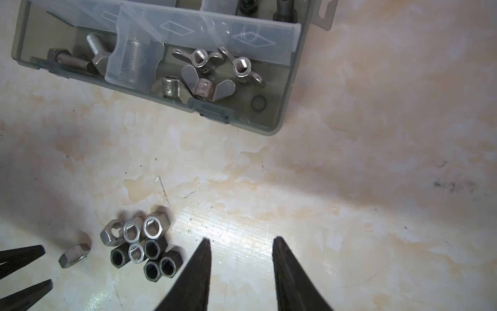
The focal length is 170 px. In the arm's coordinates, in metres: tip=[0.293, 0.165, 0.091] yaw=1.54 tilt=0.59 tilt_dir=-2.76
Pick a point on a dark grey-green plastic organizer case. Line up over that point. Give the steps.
Dark grey-green plastic organizer case: at (70, 18)
Where the gripper would land: (261, 208)
Error right in the image ≈ -0.220 m
Error up in the image ≈ 0.202 m
Image right, in the arm's axes = (cos(yaw), sin(yaw)) = (cos(1.54), sin(1.54)) = (0.031, 1.000)
Image up, in the arm's axes = (-sin(yaw), cos(yaw)) = (-1.000, 0.031)
Move = error right × image right + error up × image up = -0.220 × (0.031, 1.000) + 0.202 × (-1.000, 0.031) = (-0.209, -0.214) m
New position = tip + move = (0.293, 0.165) + (-0.209, -0.214) = (0.084, -0.049) m
Distance to move = √((-0.209)² + (-0.214)²) = 0.299 m
Lined up before moving (within 0.02 m)? 0.299 ≥ 0.02, so no
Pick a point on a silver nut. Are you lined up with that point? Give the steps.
Silver nut: at (76, 253)
Where the gripper would land: (261, 208)
Error right in the image ≈ -0.219 m
Error up in the image ≈ -0.058 m
Image right, in the arm's axes = (cos(yaw), sin(yaw)) = (cos(1.54), sin(1.54)) = (0.031, 1.000)
Image up, in the arm's axes = (-sin(yaw), cos(yaw)) = (-1.000, 0.031)
Move = error right × image right + error up × image up = -0.219 × (0.031, 1.000) + (-0.058) × (-1.000, 0.031) = (0.051, -0.221) m
New position = tip + move = (0.293, 0.165) + (0.051, -0.221) = (0.344, -0.056) m
Distance to move = √(0.051² + (-0.221)²) = 0.227 m
Lined up (within 0.02 m)? 0.227 ≥ 0.02, so no
